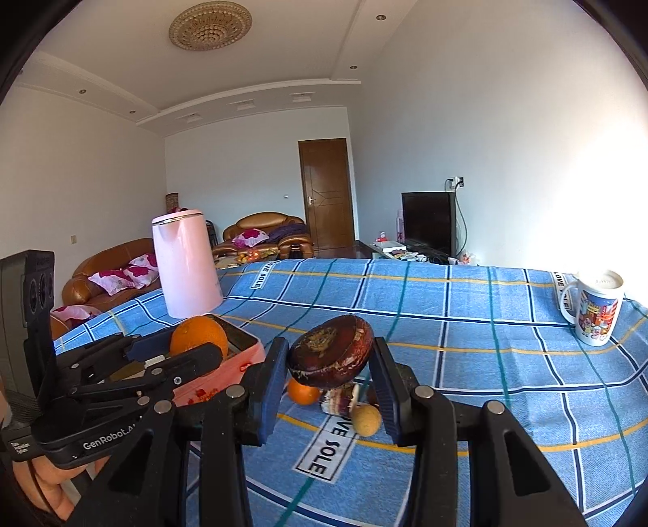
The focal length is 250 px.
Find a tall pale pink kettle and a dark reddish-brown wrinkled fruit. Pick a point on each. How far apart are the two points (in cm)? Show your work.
Tall pale pink kettle: at (181, 240), depth: about 42.1 cm
Dark reddish-brown wrinkled fruit: at (331, 354), depth: about 10.0 cm
Offset in the image plane: about 30.4 cm
Depth offset = 42.1 - 10.0 = 32.1 cm
Straight-line distance = sqrt(offset in the image plane^2 + depth offset^2) = sqrt(30.4^2 + 32.1^2) = 44.2 cm
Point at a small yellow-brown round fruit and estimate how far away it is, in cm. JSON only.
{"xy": [365, 418], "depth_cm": 18.2}
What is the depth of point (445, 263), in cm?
150.3
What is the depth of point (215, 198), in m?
3.965
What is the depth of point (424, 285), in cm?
40.7
